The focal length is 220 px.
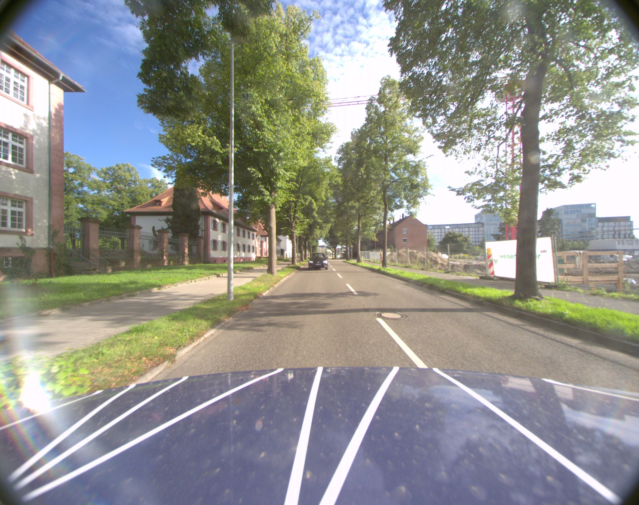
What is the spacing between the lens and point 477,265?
129 feet

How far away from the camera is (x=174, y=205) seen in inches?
1030

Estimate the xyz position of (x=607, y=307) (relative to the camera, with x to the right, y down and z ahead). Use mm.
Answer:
(7692, 1414, 6028)

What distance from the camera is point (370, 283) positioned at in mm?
12388

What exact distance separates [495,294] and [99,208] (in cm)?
4509

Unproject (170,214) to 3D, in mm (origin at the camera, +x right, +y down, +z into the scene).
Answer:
(-17928, -4812, 26869)

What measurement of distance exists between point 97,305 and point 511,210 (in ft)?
45.2

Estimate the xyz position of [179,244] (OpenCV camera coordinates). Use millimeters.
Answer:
(-16548, -1208, 26308)

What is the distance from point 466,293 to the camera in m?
8.31

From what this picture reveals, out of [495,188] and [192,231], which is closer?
[495,188]

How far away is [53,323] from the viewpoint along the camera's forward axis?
510 centimetres

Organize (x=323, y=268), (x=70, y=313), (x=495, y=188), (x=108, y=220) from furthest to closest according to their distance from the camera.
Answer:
(x=108, y=220)
(x=323, y=268)
(x=495, y=188)
(x=70, y=313)

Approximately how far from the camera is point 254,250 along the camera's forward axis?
5230 centimetres

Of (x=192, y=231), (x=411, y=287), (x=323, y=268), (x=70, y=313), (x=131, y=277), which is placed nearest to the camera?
(x=70, y=313)

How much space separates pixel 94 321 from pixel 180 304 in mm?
2054

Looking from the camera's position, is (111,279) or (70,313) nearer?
(70,313)

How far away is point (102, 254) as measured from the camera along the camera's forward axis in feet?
57.9

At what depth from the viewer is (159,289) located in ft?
29.6

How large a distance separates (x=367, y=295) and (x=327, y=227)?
6450cm

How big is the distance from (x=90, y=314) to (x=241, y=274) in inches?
441

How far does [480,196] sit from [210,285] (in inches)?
475

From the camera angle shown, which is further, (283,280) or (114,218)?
(114,218)

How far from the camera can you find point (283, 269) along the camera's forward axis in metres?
21.2
